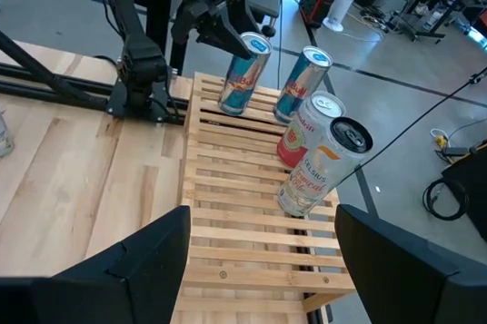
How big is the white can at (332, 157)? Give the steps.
Actual size ~ 15.8 cm
Endpoints: (288, 212), (360, 124)
Size in pixels = sqrt((360 - 288)**2 + (212 - 124)**2) = 114 px
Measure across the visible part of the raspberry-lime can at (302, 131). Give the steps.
Actual size ~ 12.5 cm
Endpoints: (280, 156), (334, 96)
Size in pixels = sqrt((334 - 280)**2 + (156 - 96)**2) = 81 px
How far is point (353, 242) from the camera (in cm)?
9.2
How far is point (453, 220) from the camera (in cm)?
190.7
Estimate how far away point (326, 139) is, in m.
0.336
